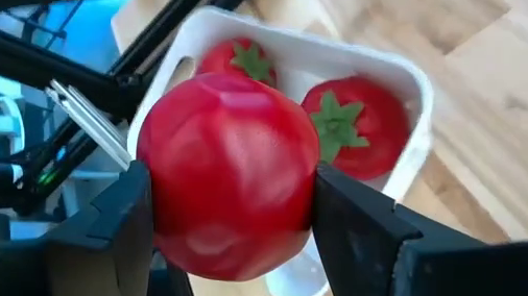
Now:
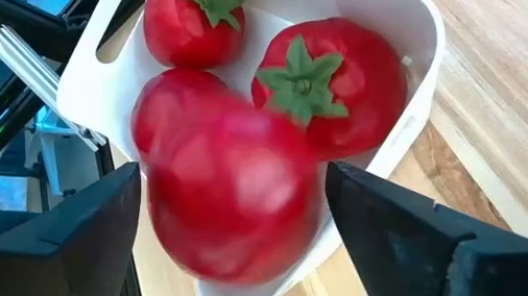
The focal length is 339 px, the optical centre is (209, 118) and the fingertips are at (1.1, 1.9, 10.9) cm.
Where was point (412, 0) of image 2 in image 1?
[408, 71]
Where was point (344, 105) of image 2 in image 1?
[366, 139]
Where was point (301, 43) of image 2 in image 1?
[331, 95]
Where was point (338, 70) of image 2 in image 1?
[360, 114]
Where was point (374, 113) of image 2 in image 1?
[388, 144]
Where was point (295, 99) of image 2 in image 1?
[327, 135]
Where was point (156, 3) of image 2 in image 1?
[207, 67]
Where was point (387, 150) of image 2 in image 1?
[399, 172]
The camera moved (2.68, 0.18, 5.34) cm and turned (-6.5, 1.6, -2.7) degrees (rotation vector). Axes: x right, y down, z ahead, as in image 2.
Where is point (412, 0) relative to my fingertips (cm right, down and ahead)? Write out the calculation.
Match in image 1: (408, 71)
Lens distortion: small
Without the rotation = (408, 71) rotated by (6.5, -1.6, 2.7) degrees = (402, 41)
Disparity in y = 41 - 0 = 41 px
Pixels from centre = 41 - 118 = -77 px
Depth = (focal length × move down - pixels from centre × move ahead) / disparity = (339 × 0.18 - (-77) × 5.34) / 41 = (61.02 - (-411.18)) / 41 = 472.2 / 41 = 11.5 cm
Right of the camera = (x - centre x) × depth / focal length = (412 - 209) × 11.5 / 339 = 6.9 cm
Down from the camera = (y - centre y) × depth / focal length = (0 - 118) × 11.5 / 339 = -4.0 cm
From the fingertips = (right, down, depth) - fingertips = (6.9, -4.0, 11.5) - (1.1, 1.9, 10.9) = (5.8, -5.9, 0.6) cm
Between the fingers? no
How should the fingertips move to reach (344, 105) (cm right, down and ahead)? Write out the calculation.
Match in image 1: (366, 139)
Lens distortion: small, but the shift is too small to rely on once the turn is undone
Depth by eye ≈ 12.8 cm
Right of the camera = (x - centre x) × depth / focal length = (344 - 209) × 12.8 / 339 = 5.1 cm
Down from the camera = (y - centre y) × depth / focal length = (105 - 118) × 12.8 / 339 = -0.5 cm
From the fingertips = (right, down, depth) - fingertips = (5.1, -0.5, 12.8) - (1.1, 1.9, 10.9) = (4.0, -2.4, 1.9) cm
Between the fingers? no
